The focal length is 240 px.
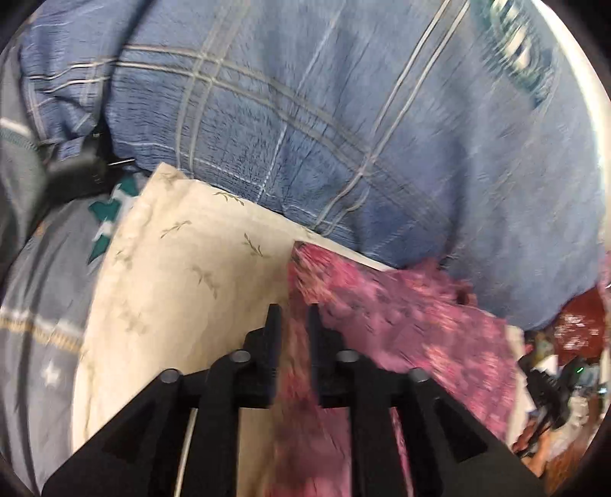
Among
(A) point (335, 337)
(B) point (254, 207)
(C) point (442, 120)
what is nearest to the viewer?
(A) point (335, 337)

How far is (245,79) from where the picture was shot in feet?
0.38

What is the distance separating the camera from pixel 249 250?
17.4 cm

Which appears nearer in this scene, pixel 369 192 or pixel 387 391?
pixel 387 391

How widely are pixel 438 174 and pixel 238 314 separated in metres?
0.18

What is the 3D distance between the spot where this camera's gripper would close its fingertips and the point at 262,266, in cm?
5.4

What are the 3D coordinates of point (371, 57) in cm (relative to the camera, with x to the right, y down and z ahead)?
(4.8, -12.2, 10.5)

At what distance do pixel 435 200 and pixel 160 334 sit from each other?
0.735 ft

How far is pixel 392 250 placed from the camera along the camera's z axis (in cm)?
20.1

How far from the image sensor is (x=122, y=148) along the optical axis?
0.451ft

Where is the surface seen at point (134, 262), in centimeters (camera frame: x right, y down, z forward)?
(-10.8, 0.7, 13.2)

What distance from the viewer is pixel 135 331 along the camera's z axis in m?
0.11

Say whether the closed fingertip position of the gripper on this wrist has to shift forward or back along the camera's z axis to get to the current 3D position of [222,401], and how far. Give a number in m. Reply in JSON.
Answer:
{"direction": "back", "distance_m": 0.075}

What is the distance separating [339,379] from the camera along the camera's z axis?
0.233 ft

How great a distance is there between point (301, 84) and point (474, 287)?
0.30 m

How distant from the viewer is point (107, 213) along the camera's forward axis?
0.457 ft

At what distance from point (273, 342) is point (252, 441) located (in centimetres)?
8.5

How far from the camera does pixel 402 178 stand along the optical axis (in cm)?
15.8

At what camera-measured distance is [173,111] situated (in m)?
0.12

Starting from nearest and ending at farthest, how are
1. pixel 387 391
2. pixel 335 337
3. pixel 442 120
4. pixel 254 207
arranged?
1. pixel 387 391
2. pixel 335 337
3. pixel 442 120
4. pixel 254 207

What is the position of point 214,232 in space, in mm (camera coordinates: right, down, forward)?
(-60, -14, 168)

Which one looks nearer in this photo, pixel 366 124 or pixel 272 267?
pixel 366 124

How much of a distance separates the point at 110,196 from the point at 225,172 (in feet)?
0.33

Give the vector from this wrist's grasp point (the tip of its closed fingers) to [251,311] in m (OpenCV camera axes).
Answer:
(-0.029, 0.005, 0.023)

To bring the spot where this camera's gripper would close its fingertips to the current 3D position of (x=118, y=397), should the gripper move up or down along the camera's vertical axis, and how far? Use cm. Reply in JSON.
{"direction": "down", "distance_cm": 5.1}

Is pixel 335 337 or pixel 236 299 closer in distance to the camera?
pixel 335 337
